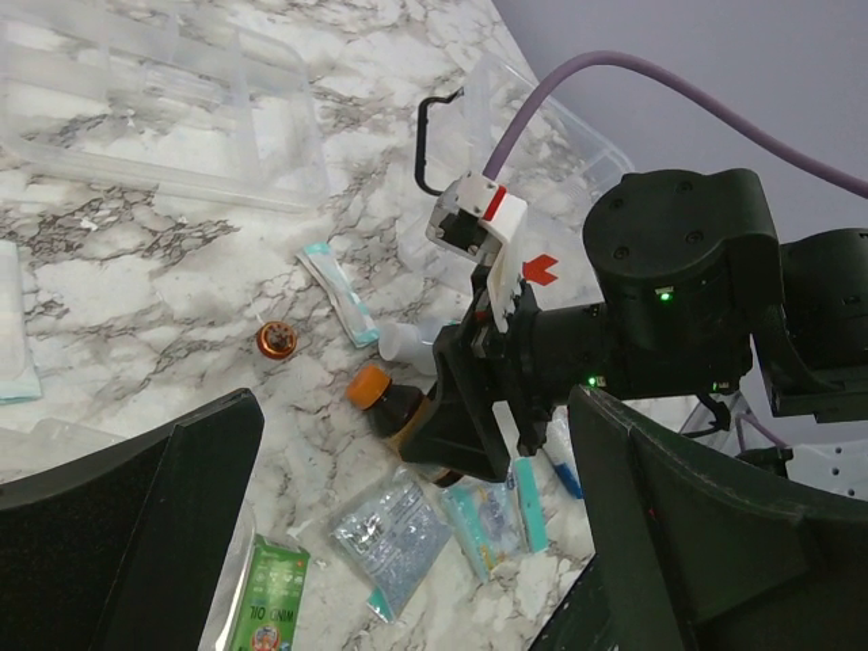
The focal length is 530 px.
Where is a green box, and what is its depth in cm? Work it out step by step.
Location: (266, 616)
Opposite edges: (243, 592), (298, 606)
Apparent size = √((298 − 243)² + (606 − 592)²) = 57 px
Real size ≈ 3.1 cm
Distance = focal length × real size / apparent size = 530 × 3.1 / 57 = 28.8 cm
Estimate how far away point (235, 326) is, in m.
0.349
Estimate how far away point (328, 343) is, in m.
0.388
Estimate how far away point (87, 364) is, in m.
0.288
